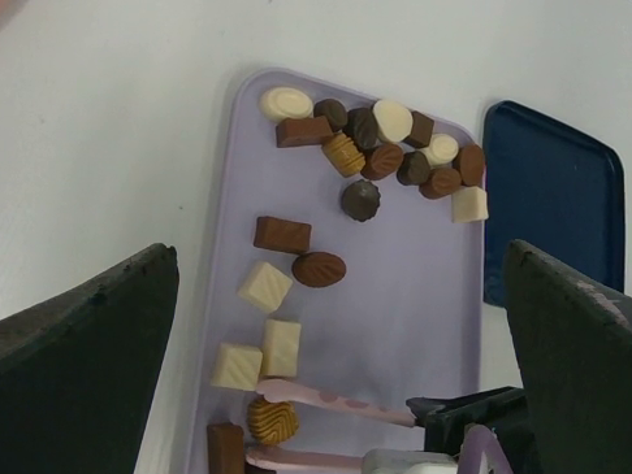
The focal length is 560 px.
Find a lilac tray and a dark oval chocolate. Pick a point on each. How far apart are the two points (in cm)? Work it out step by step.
Lilac tray: pixel (388, 347), depth ≈ 40.5 cm
Dark oval chocolate: pixel (319, 269), depth ≈ 37.3 cm
Difference in the image plane ≈ 7.8 cm
Depth difference = 40.5 - 37.3 = 3.2 cm
Straight-line distance = √(difference in the image plane² + depth difference²) = √(7.8² + 3.2²) = 8.4 cm
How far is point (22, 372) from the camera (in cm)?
7.7
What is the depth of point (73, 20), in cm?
34.0
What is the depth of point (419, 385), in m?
0.413
